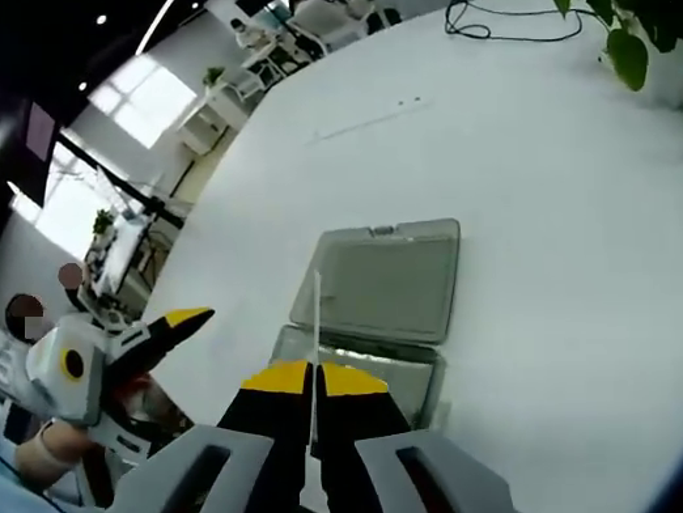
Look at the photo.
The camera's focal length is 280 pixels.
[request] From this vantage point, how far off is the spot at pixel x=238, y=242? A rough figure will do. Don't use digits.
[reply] fifty centimetres
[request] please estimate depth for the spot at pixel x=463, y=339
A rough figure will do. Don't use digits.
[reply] twenty-two centimetres
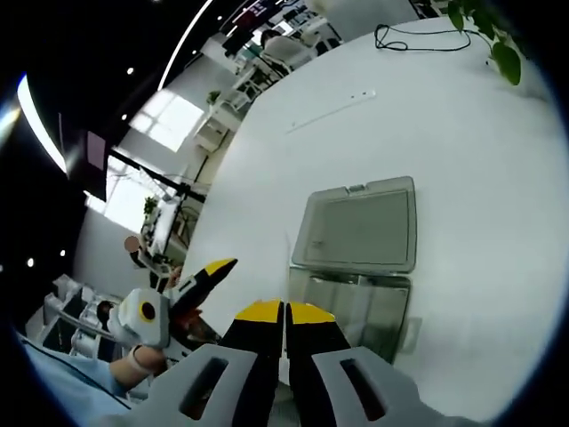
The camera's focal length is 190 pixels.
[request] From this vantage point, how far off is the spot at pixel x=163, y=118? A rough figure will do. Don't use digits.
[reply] three hundred sixty-six centimetres
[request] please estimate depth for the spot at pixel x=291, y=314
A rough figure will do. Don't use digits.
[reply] nine centimetres
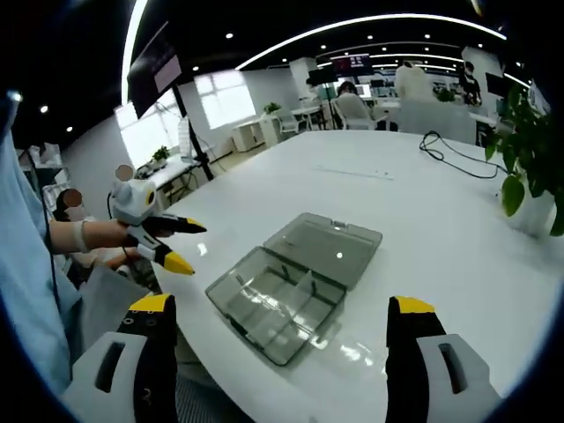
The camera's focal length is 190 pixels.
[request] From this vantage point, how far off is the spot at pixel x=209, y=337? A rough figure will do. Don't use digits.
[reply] twenty-two centimetres
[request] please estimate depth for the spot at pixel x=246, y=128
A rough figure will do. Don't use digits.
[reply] four hundred twenty-eight centimetres
